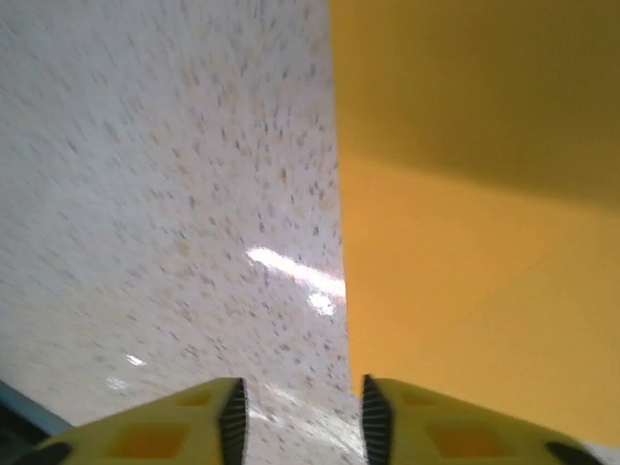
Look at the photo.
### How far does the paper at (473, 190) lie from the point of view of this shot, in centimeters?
The camera is 14.5 cm from the paper at (473, 190).

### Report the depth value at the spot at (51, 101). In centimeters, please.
20.6 cm.

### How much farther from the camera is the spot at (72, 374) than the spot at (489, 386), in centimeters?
by 10.3 cm

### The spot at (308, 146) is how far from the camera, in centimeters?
About 16.3 cm.

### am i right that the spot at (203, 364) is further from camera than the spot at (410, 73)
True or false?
true

